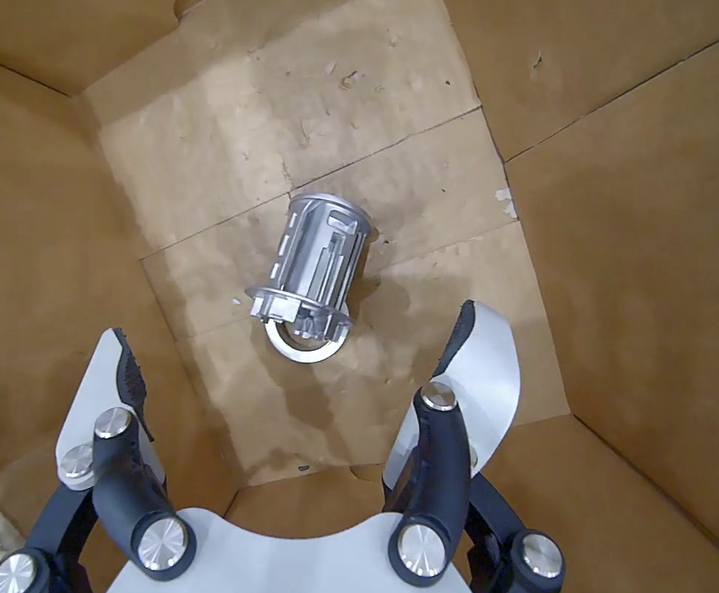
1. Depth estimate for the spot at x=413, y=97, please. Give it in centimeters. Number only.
19.2
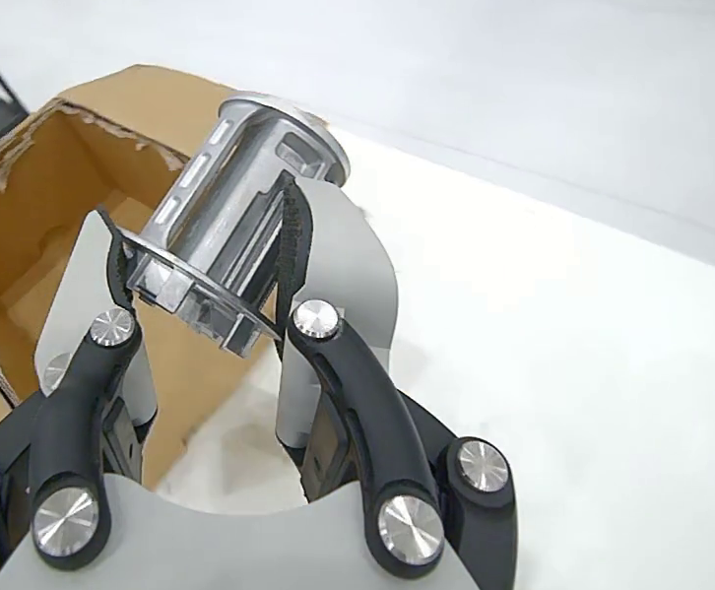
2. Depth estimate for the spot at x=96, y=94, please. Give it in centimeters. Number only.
45.1
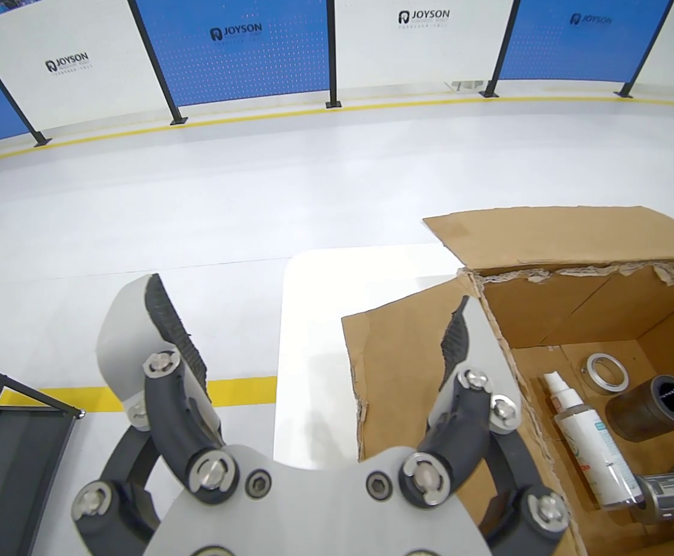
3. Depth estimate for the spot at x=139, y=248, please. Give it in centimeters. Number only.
143.3
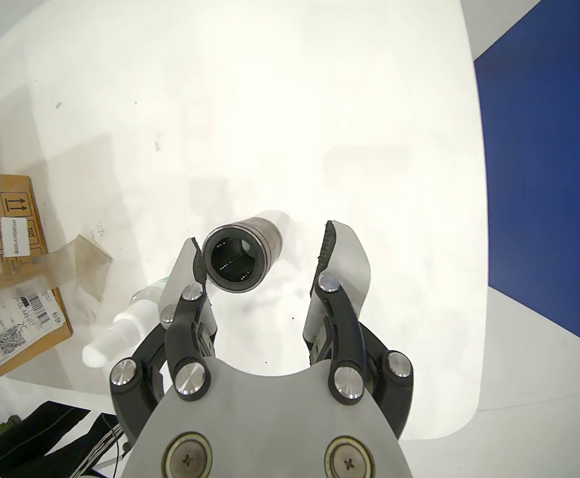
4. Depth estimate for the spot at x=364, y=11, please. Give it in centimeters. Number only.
17.4
